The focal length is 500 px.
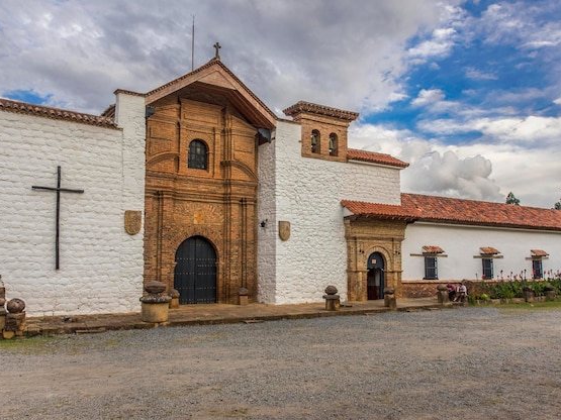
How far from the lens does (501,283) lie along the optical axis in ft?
67.1

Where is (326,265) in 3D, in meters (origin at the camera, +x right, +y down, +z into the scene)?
(1.66, 1.97, 17.88)

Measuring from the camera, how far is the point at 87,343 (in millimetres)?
10043

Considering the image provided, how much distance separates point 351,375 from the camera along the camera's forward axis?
726cm

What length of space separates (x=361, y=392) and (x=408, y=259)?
559 inches

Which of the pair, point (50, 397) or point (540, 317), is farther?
point (540, 317)

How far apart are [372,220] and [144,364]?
39.8ft

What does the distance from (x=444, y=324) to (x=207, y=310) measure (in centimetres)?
669

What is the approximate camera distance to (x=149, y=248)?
15.5 meters

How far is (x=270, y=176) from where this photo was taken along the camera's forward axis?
1741 centimetres

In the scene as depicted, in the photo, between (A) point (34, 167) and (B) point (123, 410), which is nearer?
(B) point (123, 410)

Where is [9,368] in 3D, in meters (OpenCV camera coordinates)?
(-4.25, 2.48, 7.85)

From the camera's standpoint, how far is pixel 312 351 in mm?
9102

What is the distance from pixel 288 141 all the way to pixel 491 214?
12.0 meters

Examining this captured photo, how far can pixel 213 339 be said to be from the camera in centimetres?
1055

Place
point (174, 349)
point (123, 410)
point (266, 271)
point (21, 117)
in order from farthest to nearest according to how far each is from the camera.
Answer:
point (266, 271) > point (21, 117) > point (174, 349) > point (123, 410)

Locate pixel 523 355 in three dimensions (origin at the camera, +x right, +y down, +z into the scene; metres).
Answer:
(4.23, 2.55, 8.74)

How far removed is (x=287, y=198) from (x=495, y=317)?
24.6 feet

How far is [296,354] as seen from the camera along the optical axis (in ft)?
28.9

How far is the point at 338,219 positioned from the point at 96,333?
31.9ft

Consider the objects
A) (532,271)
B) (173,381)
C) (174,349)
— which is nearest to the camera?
(173,381)

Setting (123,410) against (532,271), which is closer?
(123,410)

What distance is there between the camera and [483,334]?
11.2 m
